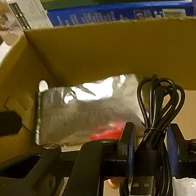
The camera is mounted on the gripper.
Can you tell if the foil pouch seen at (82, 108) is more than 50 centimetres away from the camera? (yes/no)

No

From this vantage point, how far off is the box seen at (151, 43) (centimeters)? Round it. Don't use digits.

Thirty centimetres

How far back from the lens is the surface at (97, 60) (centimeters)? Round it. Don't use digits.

Thirty-six centimetres

